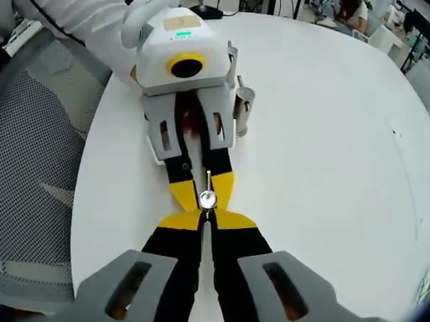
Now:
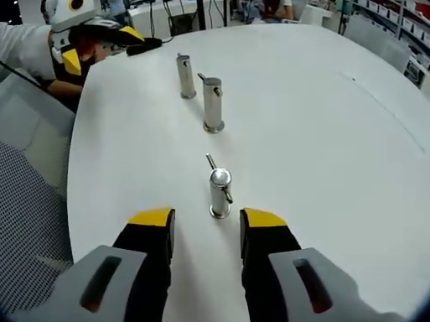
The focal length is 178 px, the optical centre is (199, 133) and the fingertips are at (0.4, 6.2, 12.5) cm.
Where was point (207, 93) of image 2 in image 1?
[239, 101]
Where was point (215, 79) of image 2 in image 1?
[249, 90]
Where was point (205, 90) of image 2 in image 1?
[237, 99]
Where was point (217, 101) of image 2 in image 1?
[245, 114]
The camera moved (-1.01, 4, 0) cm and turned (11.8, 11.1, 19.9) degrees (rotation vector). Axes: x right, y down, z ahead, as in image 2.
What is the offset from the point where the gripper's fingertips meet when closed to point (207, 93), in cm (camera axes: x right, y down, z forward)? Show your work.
Match in image 1: (239, 101)
Lens distortion: small
With the camera's turn undone = (239, 101) rotated by (-11.8, -11.1, -19.9) degrees = (197, 132)
Shift in y = 132 - 93 = 39 px
Pixels from centre = 132 - 133 = -1 px
Depth = (focal length × move down - pixels from centre × move ahead) / shift = (178 × 4 - (-1) × 0) / 39 = (712 - 0) / 39 = 712 / 39 = 18.3 cm
Right of the camera = (x - centre x) × depth / focal length = (207 - 199) × 18.3 / 178 = 0.8 cm
Down from the camera = (y - centre y) × depth / focal length = (93 - 133) × 18.3 / 178 = -4.1 cm
From the fingertips = (right, down, depth) - fingertips = (0.8, -4.1, 18.3) - (0.4, 6.2, 12.5) = (0.4, -10.3, 5.8) cm
If I closed now, would that point be between the fingertips? no
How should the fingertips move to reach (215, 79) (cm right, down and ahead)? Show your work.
Match in image 1: (249, 90)
Lens distortion: small
With the camera's turn undone = (249, 90) rotated by (-11.8, -11.1, -19.9) degrees = (203, 120)
Shift in y = 120 - 79 = 41 px
Pixels from centre = 120 - 133 = -13 px
Depth = (focal length × move down - pixels from centre × move ahead) / shift = (178 × 4 - (-13) × 0) / 41 = (712 - 0) / 41 = 712 / 41 = 17.4 cm
Right of the camera ≈ 1.6 cm
Down from the camera ≈ -5.5 cm
From the fingertips = (right, down, depth) - fingertips = (1.6, -5.5, 17.4) - (0.4, 6.2, 12.5) = (1.2, -11.7, 4.9) cm
If I closed now, would that point be between the fingertips? no
